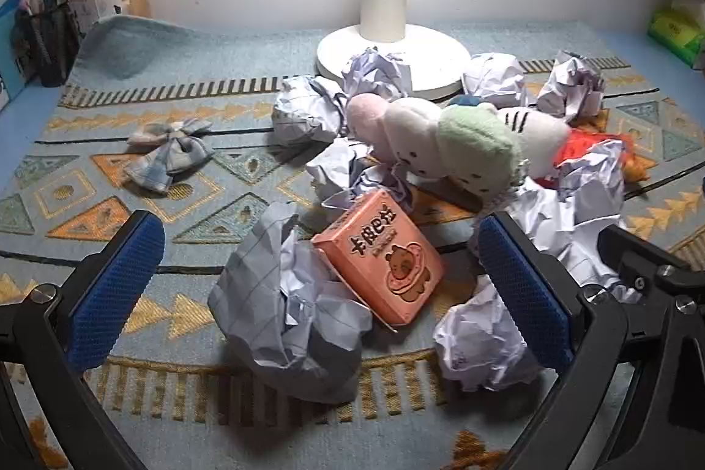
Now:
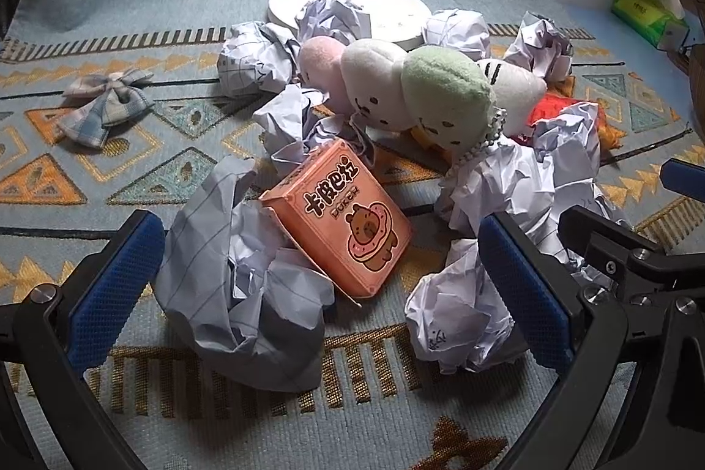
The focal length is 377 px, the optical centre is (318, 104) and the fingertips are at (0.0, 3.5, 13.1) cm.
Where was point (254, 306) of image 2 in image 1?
[304, 331]
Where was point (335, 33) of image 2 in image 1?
[378, 86]
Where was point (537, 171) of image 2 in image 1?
[559, 211]
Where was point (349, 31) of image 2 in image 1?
[391, 82]
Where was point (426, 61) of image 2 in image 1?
[457, 122]
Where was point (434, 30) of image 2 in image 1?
[472, 74]
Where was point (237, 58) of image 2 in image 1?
[290, 112]
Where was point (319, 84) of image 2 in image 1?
[365, 137]
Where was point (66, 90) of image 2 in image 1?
[130, 138]
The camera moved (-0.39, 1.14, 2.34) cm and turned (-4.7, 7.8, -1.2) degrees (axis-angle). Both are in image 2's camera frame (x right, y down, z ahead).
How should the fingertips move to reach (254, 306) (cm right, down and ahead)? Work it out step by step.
Match in image 1: (304, 331)
Lens distortion: too large to triangulate
Depth by eye ~ 9.3 cm
Right of the camera ~ -1.8 cm
Down from the camera ~ 5.6 cm
From the fingertips = (right, down, depth) - fingertips = (-1.8, 5.6, 9.3) - (0.0, 3.5, 13.1) = (-1.8, 2.1, -3.8) cm
Between the fingers? maybe
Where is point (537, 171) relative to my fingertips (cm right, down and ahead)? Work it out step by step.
Match in image 1: (559, 211)
Lens distortion: too large to triangulate
Depth by eye ~ 13.8 cm
Right of the camera ~ 9.3 cm
Down from the camera ~ 2.8 cm
From the fingertips = (right, down, depth) - fingertips = (9.3, 2.8, 13.8) - (0.0, 3.5, 13.1) = (9.3, -0.7, 0.7) cm
Between the fingers? no
